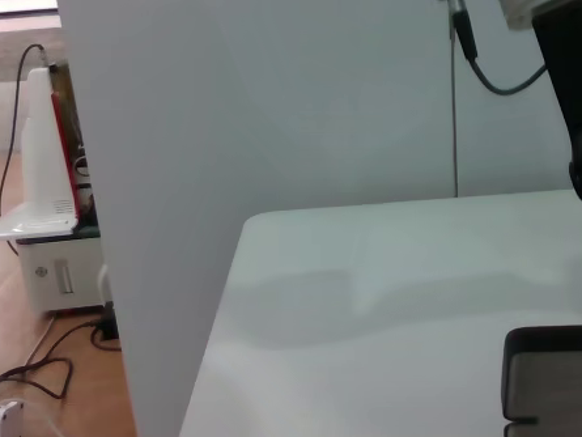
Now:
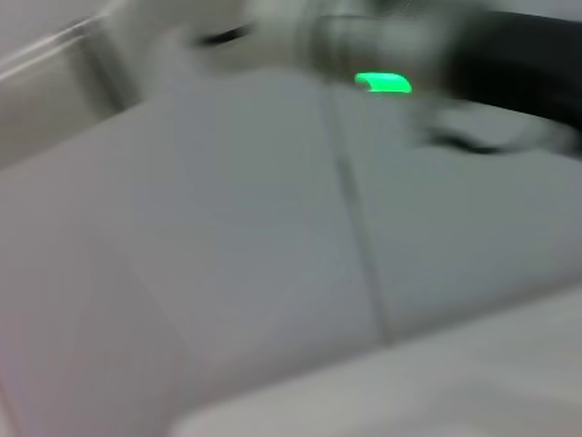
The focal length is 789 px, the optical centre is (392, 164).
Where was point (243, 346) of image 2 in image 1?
[299, 152]
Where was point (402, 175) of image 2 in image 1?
[487, 20]
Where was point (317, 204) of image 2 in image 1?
[396, 31]
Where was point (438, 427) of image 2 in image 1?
[474, 265]
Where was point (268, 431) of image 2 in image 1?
[311, 233]
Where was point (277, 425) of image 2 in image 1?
[320, 231]
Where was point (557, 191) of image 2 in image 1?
out of view
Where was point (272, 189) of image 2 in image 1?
[356, 5]
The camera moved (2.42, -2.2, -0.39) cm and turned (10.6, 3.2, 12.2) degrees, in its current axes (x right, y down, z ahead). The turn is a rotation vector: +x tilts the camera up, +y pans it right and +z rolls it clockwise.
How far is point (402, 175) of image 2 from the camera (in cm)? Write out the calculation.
Match in image 1: (487, 20)
Lens distortion: small
Corrected for the turn = (487, 20) rotated by (-10.6, -3.2, -12.2) degrees = (425, 155)
Disparity in x = 425 - 402 = 23 px
Pixels from centre = 425 - 392 = 33 px
Depth = (focal length × move right - pixels from centre × move ahead) / disparity = (789 × 2.42 - 33 × (-0.39)) / 23 = (1909.38 - (-12.87)) / 23 = 1922.25 / 23 = 83.6 cm
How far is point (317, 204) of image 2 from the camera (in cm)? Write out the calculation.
Match in image 1: (396, 31)
Lens distortion: small
Corrected for the turn = (396, 31) rotated by (-10.6, -3.2, -12.2) degrees = (340, 184)
Disparity in x = 340 - 317 = 23 px
Pixels from centre = 340 - 392 = -52 px
Depth = (focal length × move right - pixels from centre × move ahead) / disparity = (789 × 2.42 - (-52) × (-0.39)) / 23 = (1909.38 - 20.28) / 23 = 1889.1 / 23 = 82.1 cm
